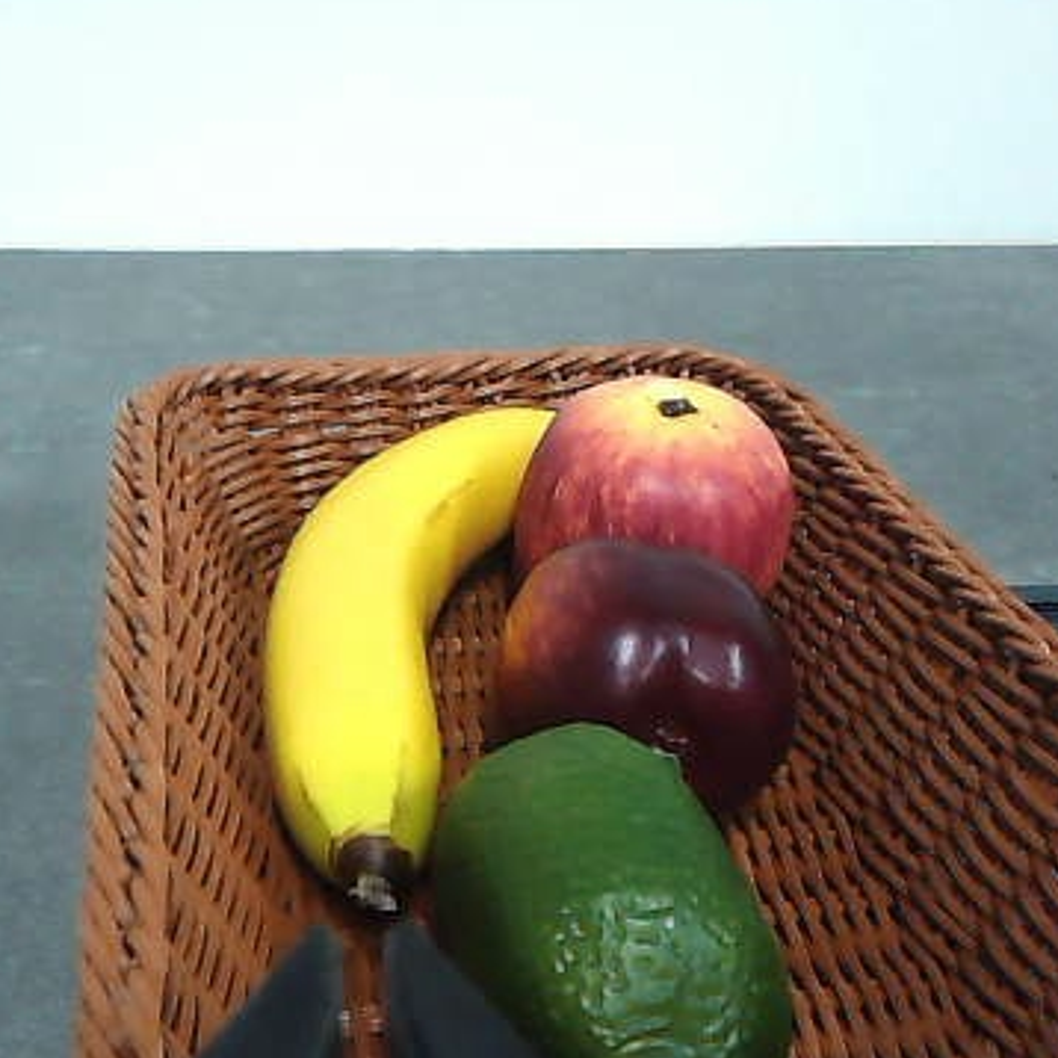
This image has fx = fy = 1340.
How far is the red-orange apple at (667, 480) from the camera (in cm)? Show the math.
Real size ≈ 6.6 cm
Edges: (529, 468), (794, 492)
Size in the image = √((794 - 529)² + (492 - 468)²) = 266 px
Depth = focal length × real size / size in the image = 1340 × 6.6 / 266 = 33.2 cm
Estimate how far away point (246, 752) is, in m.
0.296
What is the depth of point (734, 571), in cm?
29.9
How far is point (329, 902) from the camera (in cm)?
28.8
